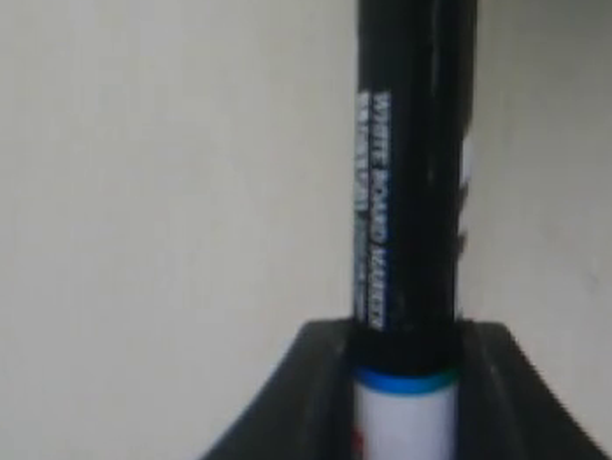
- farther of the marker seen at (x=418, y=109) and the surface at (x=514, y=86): The surface at (x=514, y=86)
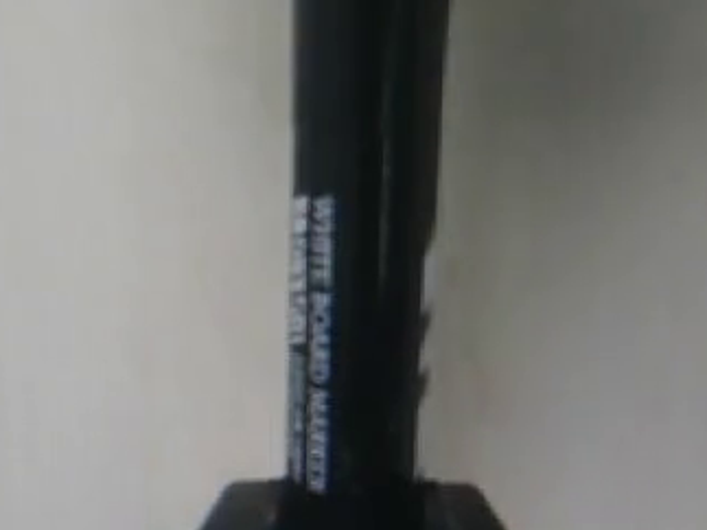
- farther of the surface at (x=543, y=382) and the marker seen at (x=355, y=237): The surface at (x=543, y=382)
